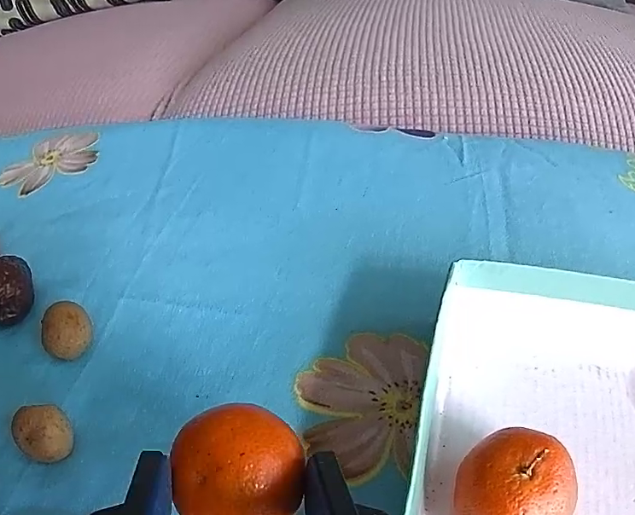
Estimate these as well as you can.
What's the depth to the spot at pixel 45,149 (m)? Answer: I'd say 0.366 m.
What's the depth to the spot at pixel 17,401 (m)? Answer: I'd say 0.197 m.
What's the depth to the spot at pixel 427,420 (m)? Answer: I'd say 0.151 m.
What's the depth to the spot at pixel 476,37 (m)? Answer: I'd say 0.456 m.
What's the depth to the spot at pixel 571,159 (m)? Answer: I'd say 0.303 m.
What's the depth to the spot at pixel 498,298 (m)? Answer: I'd say 0.199 m.
